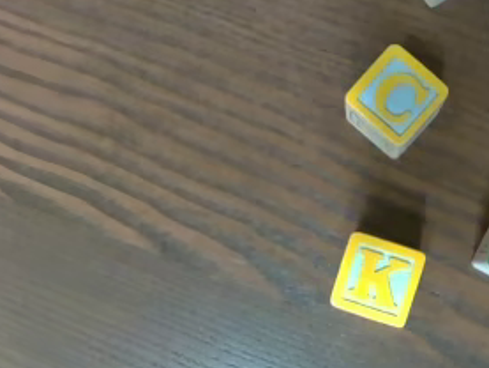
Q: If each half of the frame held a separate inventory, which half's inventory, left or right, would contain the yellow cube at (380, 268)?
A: Right
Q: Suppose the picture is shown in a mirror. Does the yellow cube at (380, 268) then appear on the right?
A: No
